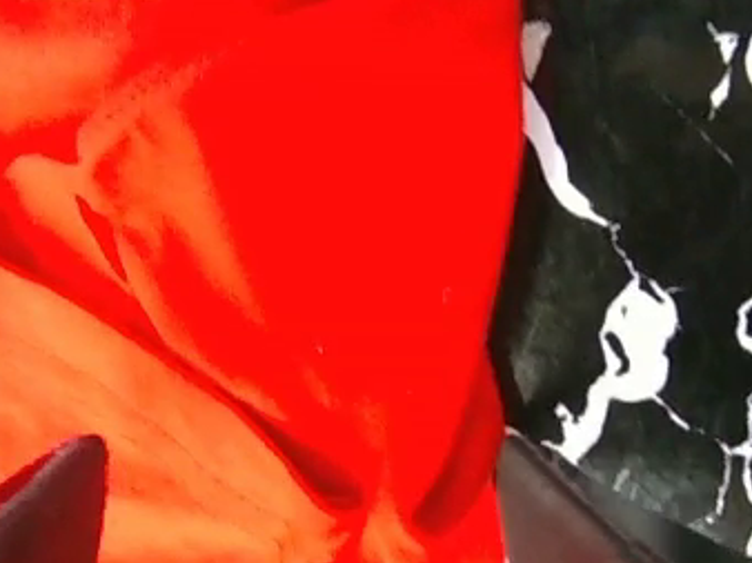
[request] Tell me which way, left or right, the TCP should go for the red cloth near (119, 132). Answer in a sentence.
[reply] In this image, the red cloth near (119, 132) sits on the gripper's left.
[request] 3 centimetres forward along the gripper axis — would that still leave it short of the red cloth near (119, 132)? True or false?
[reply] True.
